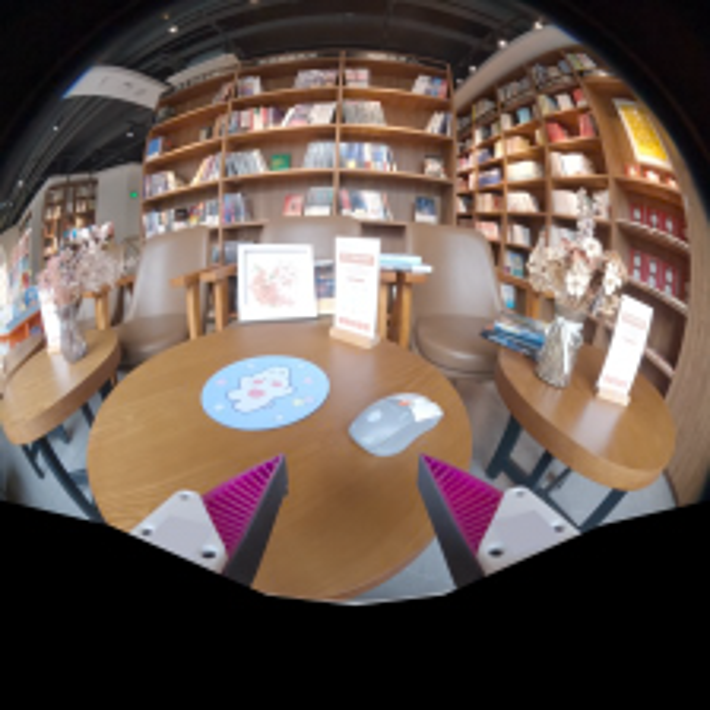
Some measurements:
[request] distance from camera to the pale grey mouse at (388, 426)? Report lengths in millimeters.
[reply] Looks like 312 mm.
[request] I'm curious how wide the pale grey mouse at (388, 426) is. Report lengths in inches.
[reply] 2.6 in wide.
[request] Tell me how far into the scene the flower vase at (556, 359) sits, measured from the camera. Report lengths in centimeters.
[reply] That's 42.3 cm.
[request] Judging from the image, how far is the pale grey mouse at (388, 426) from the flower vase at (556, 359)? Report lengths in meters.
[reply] Roughly 0.367 m.
